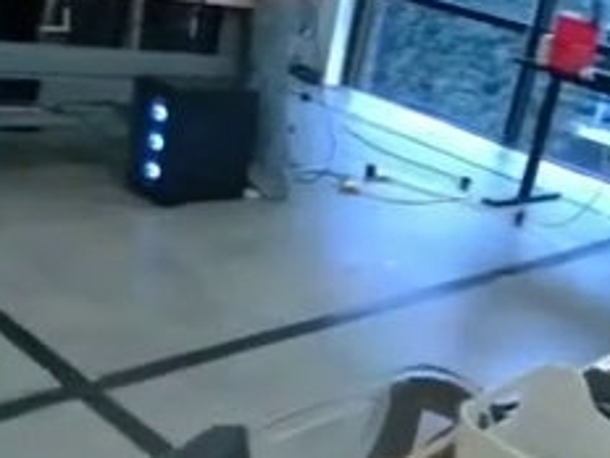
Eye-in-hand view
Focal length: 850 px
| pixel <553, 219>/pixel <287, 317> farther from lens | pixel <553, 219> |
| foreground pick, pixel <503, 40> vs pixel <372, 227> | pixel <372, 227> |
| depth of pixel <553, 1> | 15.0 ft |
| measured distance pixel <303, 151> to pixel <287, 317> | 6.3 ft |
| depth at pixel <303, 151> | 15.0 ft |
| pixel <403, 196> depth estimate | 14.3 ft |
